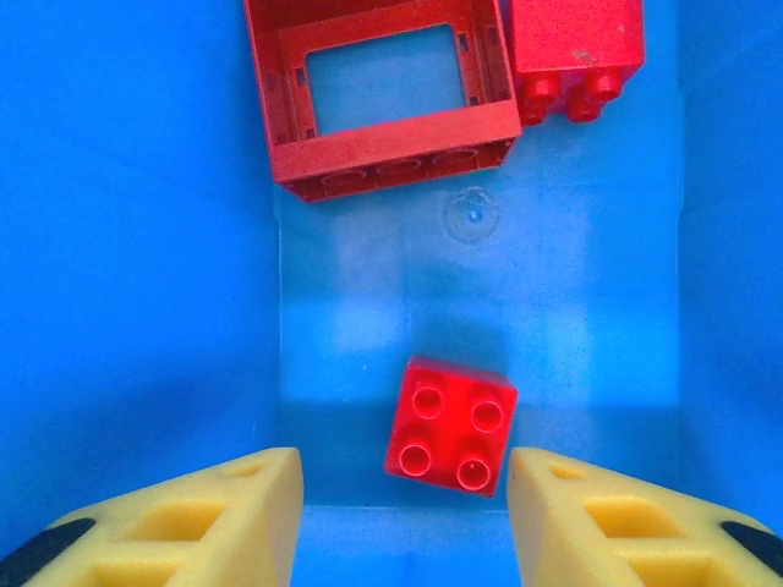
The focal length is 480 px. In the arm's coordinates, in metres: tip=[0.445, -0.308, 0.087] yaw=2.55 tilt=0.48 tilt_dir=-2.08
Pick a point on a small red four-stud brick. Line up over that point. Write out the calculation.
Small red four-stud brick: at (452, 427)
Spot straight below the gripper: (410, 426)
Gap right in the image ~ 0.011 m
Gap up in the image ~ -0.001 m
Image right, in the arm's axes = (cos(yaw), sin(yaw)) = (cos(2.55), sin(2.55)) = (-0.830, 0.558)
Image up, in the arm's axes = (-sin(yaw), cos(yaw)) = (-0.558, -0.830)
Move = gap right * image right + gap up * image up = 0.011 * (-0.830, 0.558) + (-0.001) * (-0.558, -0.830) = (-0.009, 0.007) m
New position = tip + move = (0.445, -0.308) + (-0.009, 0.007) = (0.436, -0.301) m
Length of the move = sqrt((-0.009)**2 + 0.007**2) = 0.011 m
Lined up before the move (within 0.02 m)? 0.011 < 0.02, so yes
